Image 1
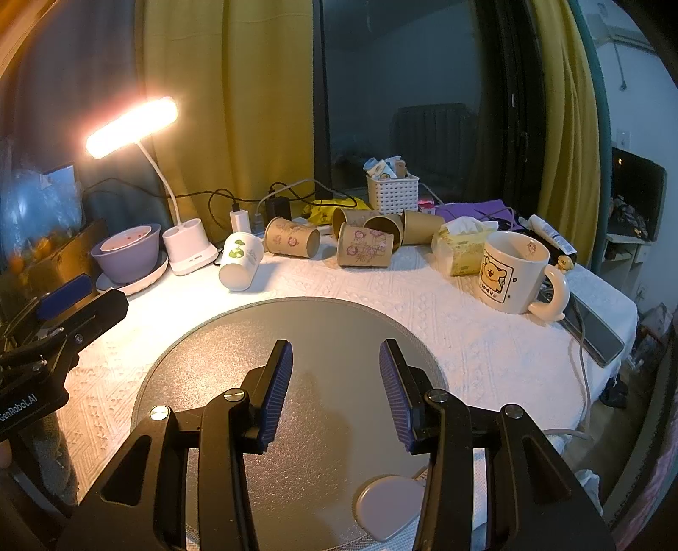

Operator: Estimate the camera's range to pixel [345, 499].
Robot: 5.2 in
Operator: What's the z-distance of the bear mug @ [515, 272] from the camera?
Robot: 10.4 in
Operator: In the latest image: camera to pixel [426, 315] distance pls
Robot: 12.3 in
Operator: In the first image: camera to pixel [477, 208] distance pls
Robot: 21.6 in
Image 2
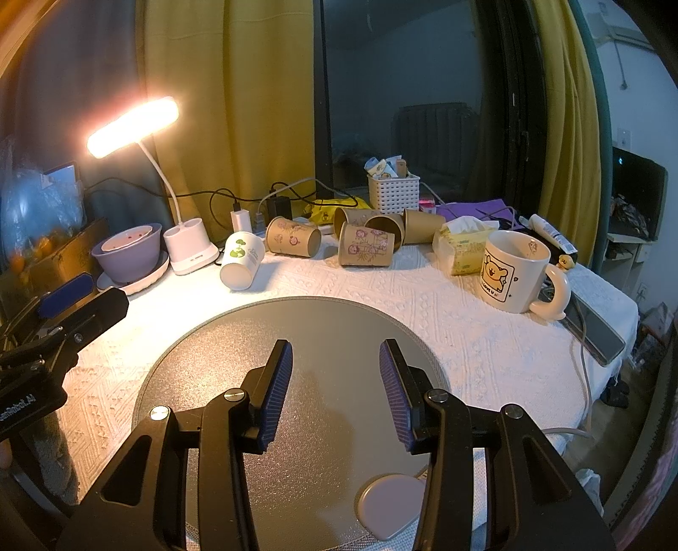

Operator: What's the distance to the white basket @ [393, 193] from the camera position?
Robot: 20.6 in
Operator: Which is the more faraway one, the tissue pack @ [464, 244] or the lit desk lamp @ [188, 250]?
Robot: the lit desk lamp
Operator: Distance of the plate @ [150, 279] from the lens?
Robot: 15.4 in
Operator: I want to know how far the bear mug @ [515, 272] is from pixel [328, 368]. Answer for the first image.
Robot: 9.7 in
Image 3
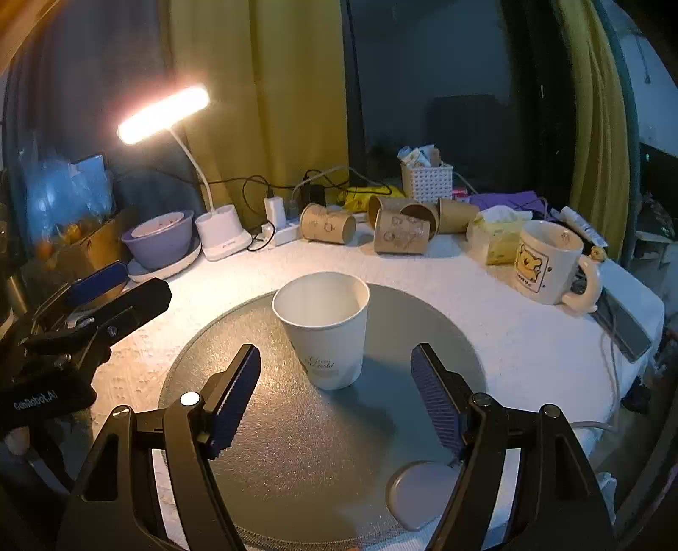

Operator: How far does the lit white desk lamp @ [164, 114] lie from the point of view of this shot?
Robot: 10.5 in
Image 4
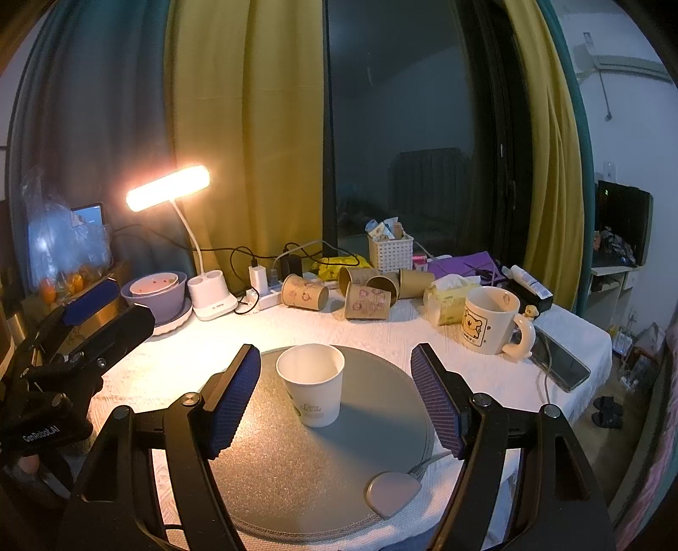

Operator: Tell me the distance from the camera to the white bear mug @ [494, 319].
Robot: 13.5 in
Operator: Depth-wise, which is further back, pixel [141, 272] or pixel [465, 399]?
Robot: pixel [141, 272]
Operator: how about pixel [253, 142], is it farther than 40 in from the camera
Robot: no
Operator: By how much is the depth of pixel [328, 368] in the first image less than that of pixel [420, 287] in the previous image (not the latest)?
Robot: 3.3 in
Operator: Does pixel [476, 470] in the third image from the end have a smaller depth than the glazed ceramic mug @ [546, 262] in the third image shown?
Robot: yes
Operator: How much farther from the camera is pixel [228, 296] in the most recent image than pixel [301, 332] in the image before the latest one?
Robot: 16.5 in
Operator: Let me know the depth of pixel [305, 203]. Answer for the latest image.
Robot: 23.4 in
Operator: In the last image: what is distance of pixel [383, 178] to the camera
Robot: 33.5 in
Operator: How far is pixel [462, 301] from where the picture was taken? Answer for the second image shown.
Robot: 12.8 in
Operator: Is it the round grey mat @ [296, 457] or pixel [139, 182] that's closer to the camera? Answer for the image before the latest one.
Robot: the round grey mat @ [296, 457]
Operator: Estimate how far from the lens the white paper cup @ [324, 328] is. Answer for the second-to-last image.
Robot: 6.4 in
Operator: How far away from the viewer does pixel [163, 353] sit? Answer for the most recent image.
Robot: 15.5 in
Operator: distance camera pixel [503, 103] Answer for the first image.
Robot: 29.4 in
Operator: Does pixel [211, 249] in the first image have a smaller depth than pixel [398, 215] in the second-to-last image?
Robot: no
